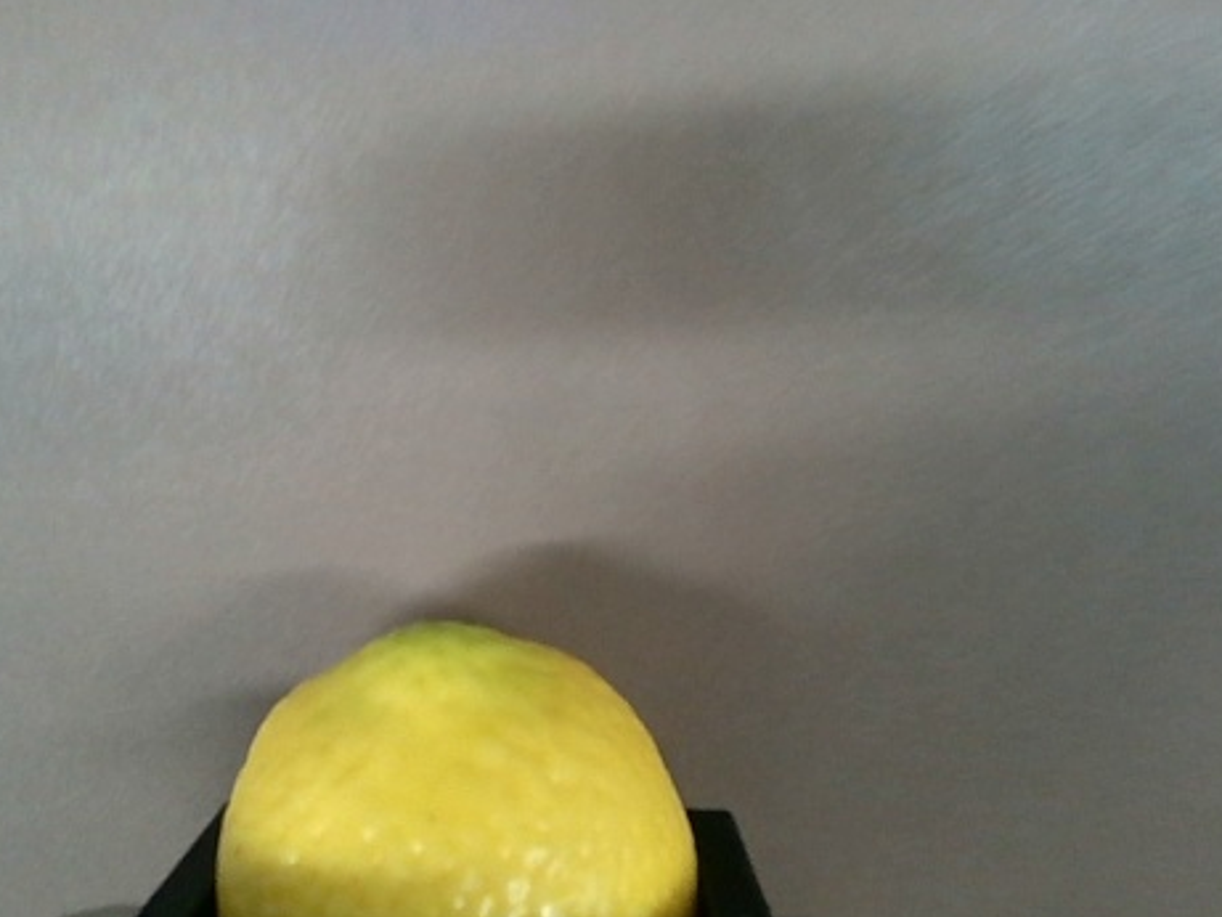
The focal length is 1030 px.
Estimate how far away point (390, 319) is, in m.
0.154
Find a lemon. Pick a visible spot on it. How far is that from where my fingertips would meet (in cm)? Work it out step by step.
Where the fingertips would meet: at (476, 882), depth ≈ 16.4 cm
Lemon: at (459, 867), depth ≈ 11.2 cm
Ahead = object depth - fingertip depth = 11.2 - 16.4 = -5.2 cm
Right of the fingertips ≈ 0.1 cm
Down from the fingertips ≈ -2.1 cm
Distance = √(ahead² + right² + down²) = √((-5.2)² + 0.1² + (-2.1)²) = 5.6 cm
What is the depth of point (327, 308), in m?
0.153
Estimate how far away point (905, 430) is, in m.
0.158
